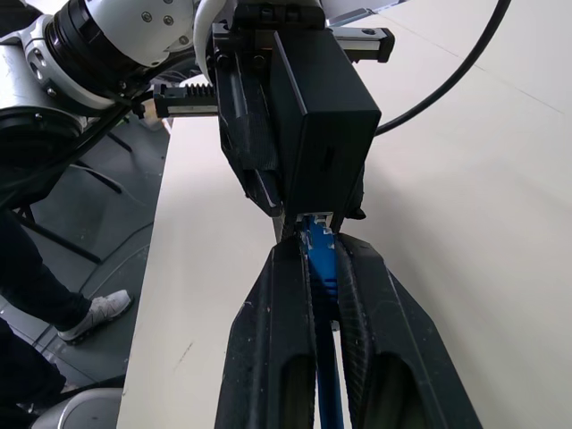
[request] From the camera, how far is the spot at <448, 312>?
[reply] About 20.6 centimeters
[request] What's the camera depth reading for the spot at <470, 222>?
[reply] About 24.6 centimeters
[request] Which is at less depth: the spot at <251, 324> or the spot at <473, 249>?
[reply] The spot at <251, 324>
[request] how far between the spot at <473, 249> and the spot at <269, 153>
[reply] About 18.9 centimeters
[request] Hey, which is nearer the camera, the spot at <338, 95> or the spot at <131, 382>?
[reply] The spot at <338, 95>
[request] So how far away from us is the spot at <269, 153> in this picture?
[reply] About 10.1 centimeters
